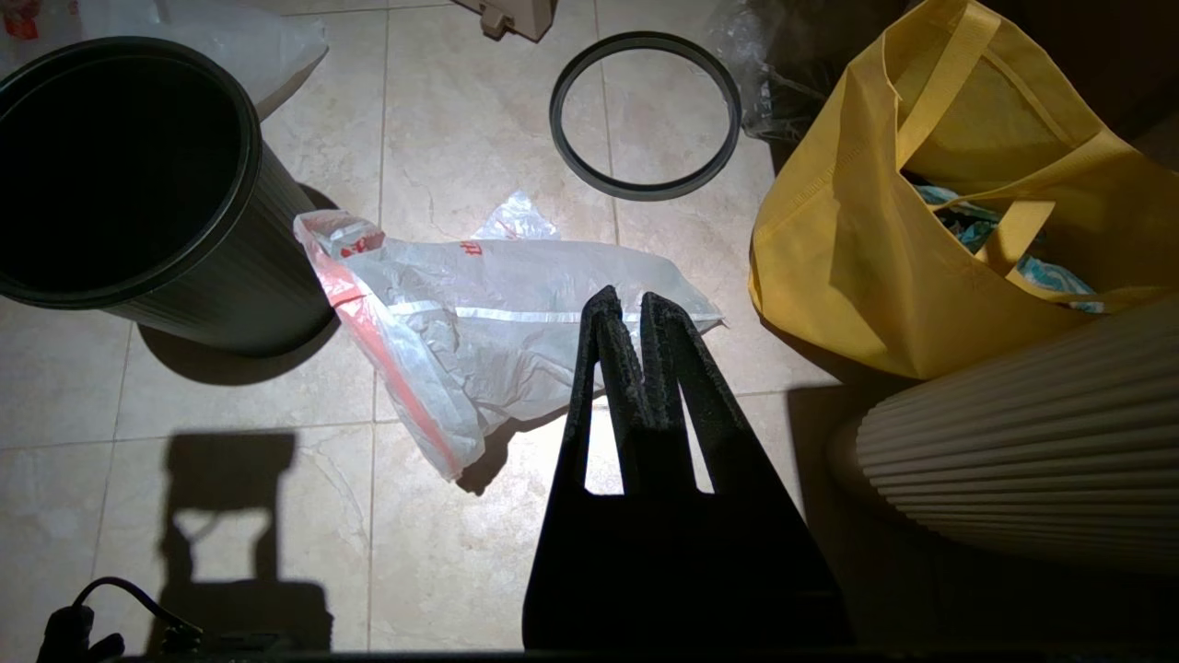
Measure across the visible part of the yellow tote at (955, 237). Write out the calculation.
Physical span ≈ 28.9 cm
Opposite edges: (847, 356), (1081, 101)
Span in the image = √((1081 - 847)² + (356 - 101)²) = 346 px
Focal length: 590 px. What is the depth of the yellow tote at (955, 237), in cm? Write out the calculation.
Distance = focal length × physical span / span in the image = 590 × 28.9 / 346 = 49.3 cm
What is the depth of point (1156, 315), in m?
0.295
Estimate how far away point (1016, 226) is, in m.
0.397
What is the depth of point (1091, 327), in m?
0.346
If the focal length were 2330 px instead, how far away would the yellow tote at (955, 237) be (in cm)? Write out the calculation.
Distance = focal length × physical span / span in the image = 2330 × 28.9 / 346 = 194.6 cm
